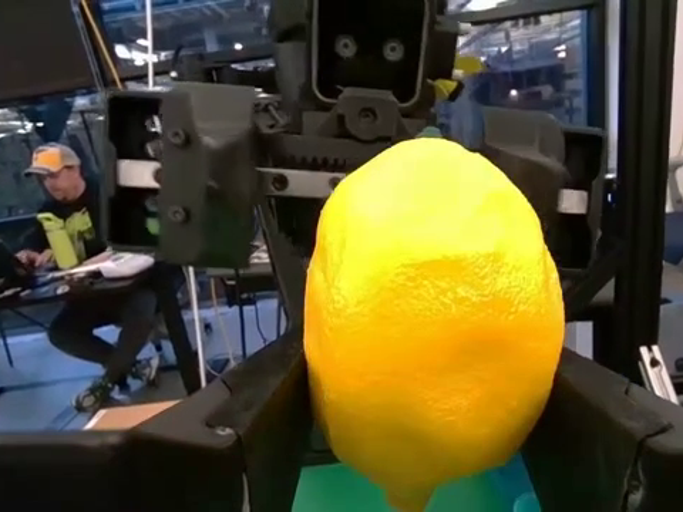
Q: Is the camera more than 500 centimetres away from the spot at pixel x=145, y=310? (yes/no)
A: No
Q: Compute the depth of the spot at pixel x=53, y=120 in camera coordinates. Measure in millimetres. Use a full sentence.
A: The distance between the lens and the spot at pixel x=53, y=120 is 3289 millimetres.
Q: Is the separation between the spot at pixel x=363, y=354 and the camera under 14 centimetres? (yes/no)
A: Yes
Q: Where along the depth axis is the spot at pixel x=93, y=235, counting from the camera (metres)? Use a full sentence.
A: Along the camera's viewing axis, the spot at pixel x=93, y=235 is 2.443 metres out.
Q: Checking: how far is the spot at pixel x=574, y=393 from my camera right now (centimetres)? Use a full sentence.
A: From the lens, the spot at pixel x=574, y=393 is about 7.2 centimetres away.
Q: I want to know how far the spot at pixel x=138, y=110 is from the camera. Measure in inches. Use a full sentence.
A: The distance between the lens and the spot at pixel x=138, y=110 is 6.3 inches.
